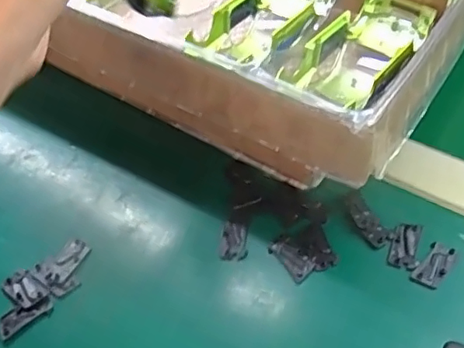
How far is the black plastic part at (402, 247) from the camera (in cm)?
36.9
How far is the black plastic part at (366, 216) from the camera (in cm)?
38.3
